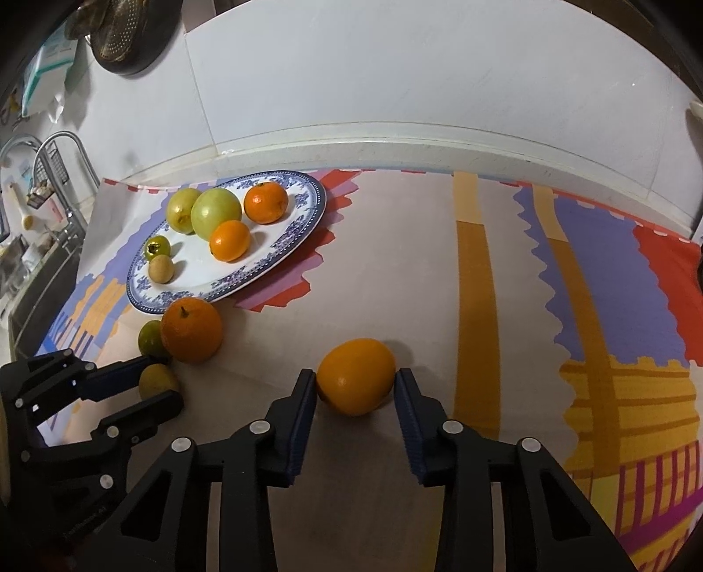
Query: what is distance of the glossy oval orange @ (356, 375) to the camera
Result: 4.2 inches.
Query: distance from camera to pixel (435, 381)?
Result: 5.0 inches.
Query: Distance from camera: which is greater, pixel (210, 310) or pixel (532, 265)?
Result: Pixel (532, 265).
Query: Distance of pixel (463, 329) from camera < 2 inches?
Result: No.
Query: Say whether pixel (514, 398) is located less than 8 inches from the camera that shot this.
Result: Yes.
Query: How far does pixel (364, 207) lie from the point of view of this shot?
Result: 9.2 inches.
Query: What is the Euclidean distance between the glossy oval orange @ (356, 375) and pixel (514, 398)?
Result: 3.3 inches.
